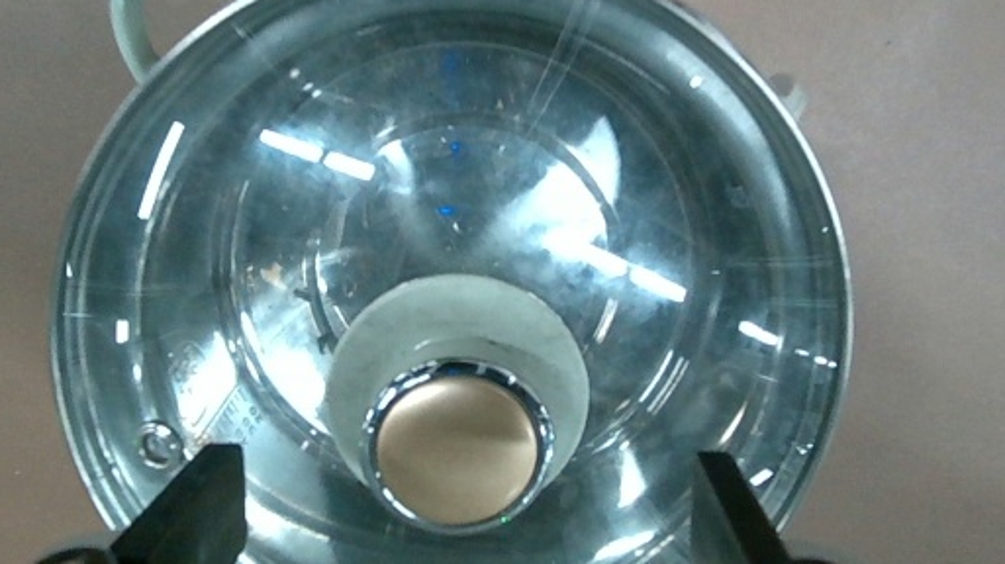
Compared to 0.02 m, is the lid knob at (457, 445) wider?
Answer: yes
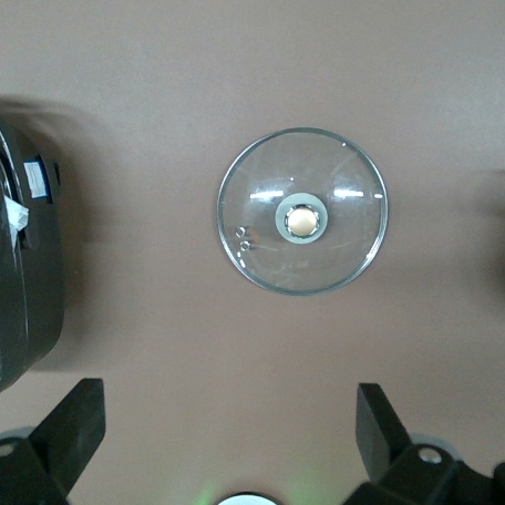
Compared to 0.5 m, is the lid at (343, 210) wider?
Answer: no
